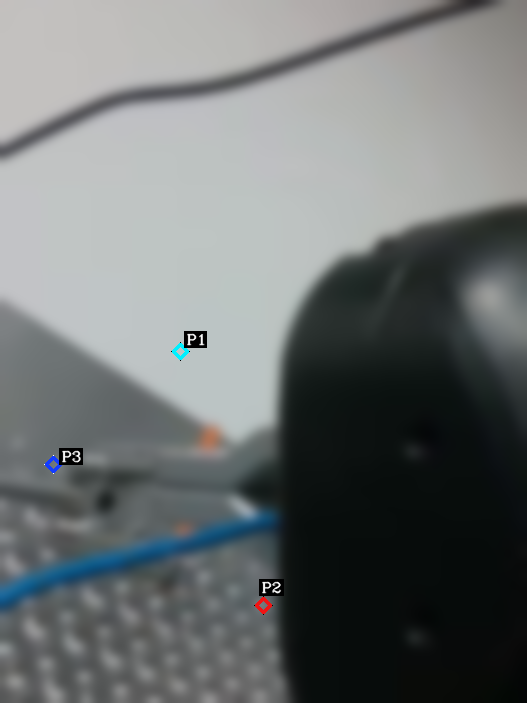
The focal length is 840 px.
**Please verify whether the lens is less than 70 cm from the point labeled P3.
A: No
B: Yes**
B

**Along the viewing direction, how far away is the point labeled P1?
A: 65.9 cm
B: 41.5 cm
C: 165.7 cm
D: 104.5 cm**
B

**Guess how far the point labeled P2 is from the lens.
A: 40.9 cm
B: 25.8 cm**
A

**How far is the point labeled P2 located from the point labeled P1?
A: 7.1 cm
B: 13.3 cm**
B

